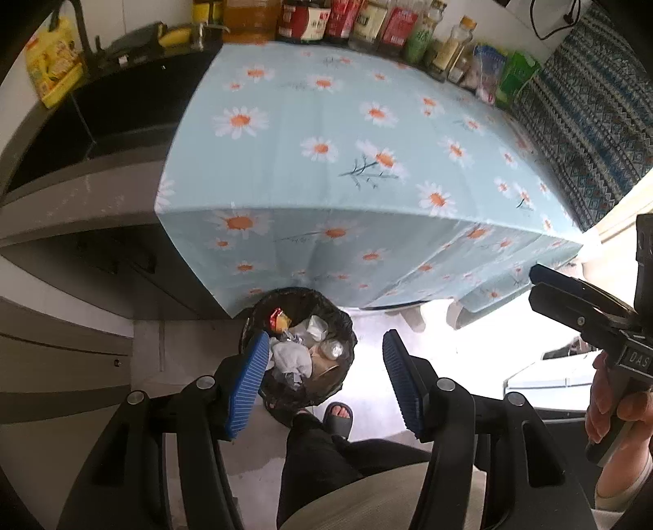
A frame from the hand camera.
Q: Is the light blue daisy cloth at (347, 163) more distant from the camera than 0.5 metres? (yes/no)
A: no
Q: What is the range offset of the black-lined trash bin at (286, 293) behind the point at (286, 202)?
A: 0.304 metres
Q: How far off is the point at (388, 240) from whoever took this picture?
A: 0.311 metres
